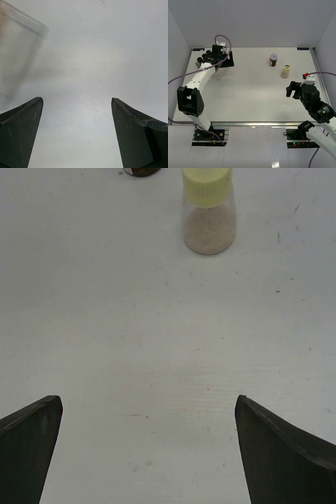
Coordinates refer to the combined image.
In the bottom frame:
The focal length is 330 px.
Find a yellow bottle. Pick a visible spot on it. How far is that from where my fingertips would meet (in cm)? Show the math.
Where the fingertips would meet: pixel (147, 405), depth ≈ 14.9 cm
Yellow bottle: pixel (208, 209), depth ≈ 32.3 cm
Forward = object depth − fingertip depth = 32.3 − 14.9 = 17.4 cm
Right of the fingertips ≈ 5.3 cm
Down from the fingertips ≈ -17.4 cm
Distance = √(forward² + right² + down²) = √(17.4² + 5.3² + (-17.4)²) = 25.2 cm
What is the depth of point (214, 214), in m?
0.330
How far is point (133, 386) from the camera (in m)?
0.367
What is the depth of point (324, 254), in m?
0.366
